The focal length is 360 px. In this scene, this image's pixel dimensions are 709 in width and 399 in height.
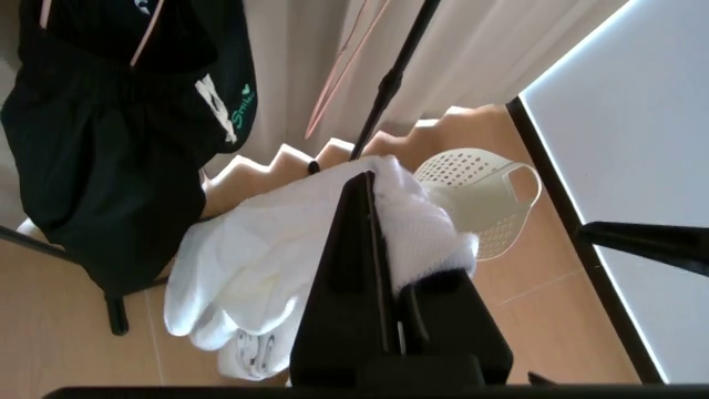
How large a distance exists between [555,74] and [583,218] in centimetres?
62.1

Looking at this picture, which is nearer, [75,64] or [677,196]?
[75,64]

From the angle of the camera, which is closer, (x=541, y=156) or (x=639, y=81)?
(x=639, y=81)

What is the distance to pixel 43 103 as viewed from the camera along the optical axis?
0.286 metres

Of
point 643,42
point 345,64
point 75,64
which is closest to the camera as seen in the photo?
point 75,64

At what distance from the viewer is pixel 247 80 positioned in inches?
28.50

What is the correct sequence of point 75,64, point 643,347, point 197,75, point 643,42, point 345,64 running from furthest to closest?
point 643,347
point 643,42
point 345,64
point 197,75
point 75,64

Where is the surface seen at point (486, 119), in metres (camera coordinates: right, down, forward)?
(0.653, -0.382, 1.743)

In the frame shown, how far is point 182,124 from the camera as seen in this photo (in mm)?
435

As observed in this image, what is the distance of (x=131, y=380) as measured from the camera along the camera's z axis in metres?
1.100

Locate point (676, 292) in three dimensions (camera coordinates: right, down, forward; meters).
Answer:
(1.136, 0.328, 1.256)

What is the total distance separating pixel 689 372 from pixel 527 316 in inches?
21.55

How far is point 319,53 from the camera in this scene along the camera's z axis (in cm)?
89.0

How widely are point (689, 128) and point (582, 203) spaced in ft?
1.603

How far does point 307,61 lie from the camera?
924 mm

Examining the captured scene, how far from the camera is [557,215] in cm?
164.8

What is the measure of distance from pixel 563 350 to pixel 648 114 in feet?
3.029

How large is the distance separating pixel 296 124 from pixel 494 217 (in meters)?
0.789

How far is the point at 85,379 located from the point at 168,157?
1.050 m

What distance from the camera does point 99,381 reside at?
107.8cm

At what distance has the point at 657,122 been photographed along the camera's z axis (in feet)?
3.899

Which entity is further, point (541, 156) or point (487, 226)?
point (541, 156)

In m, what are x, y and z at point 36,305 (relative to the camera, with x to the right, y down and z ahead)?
(-0.975, 0.332, 1.116)
